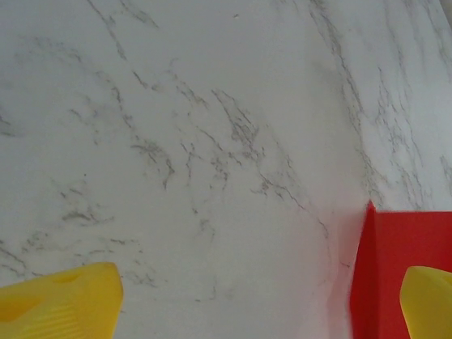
The separation between the fingertips and the red wing at (x=405, y=241) measures 15.5 centimetres.
